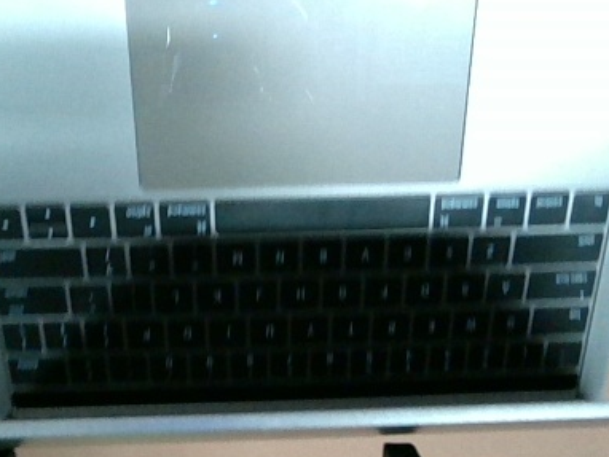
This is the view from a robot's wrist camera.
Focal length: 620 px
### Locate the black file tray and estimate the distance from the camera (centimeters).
The camera can't see the black file tray from here.

### Locate the keyboard and estimate the distance from the camera (centimeters).
(287,300), 28.0 cm

